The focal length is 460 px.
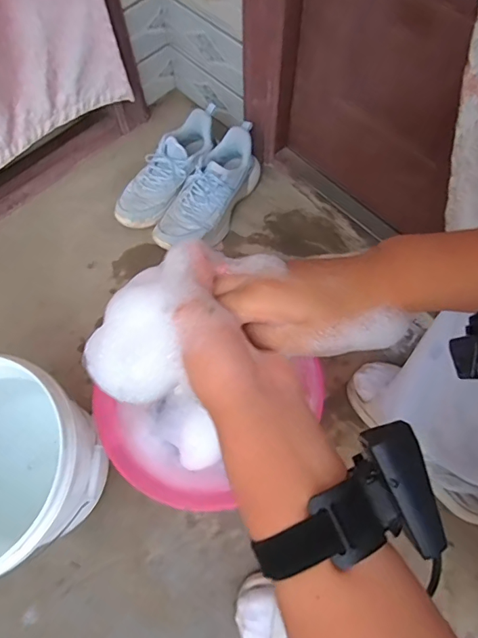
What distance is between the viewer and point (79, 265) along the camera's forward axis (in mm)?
895

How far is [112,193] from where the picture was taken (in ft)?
3.139

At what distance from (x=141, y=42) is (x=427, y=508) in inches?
39.17

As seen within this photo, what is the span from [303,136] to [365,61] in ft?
0.699

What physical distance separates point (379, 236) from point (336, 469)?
0.688 metres

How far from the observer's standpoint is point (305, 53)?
738 millimetres

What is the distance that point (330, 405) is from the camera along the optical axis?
78.9 cm

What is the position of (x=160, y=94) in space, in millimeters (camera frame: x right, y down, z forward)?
(-183, -520, 1022)

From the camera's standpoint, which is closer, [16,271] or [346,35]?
[346,35]

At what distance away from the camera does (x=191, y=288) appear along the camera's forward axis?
29.3cm

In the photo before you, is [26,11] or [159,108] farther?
[159,108]

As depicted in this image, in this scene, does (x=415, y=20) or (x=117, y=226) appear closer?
(x=415, y=20)

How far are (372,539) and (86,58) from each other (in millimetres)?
868

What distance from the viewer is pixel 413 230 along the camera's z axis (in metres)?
0.815

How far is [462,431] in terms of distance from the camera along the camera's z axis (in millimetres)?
586

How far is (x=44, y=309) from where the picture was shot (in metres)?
0.873

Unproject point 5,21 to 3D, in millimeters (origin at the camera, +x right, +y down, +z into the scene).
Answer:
(-368, -469, 681)

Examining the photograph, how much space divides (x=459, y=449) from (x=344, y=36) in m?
0.608

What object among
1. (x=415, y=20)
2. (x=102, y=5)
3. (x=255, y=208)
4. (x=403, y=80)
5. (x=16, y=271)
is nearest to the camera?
(x=415, y=20)

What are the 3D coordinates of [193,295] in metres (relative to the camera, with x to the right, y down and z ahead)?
(-0.029, -0.015, 0.289)

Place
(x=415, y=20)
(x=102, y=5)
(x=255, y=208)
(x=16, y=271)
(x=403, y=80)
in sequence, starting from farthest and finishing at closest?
(x=255, y=208)
(x=16, y=271)
(x=102, y=5)
(x=403, y=80)
(x=415, y=20)

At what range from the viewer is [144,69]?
96.6 cm

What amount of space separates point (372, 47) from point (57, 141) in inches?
26.13
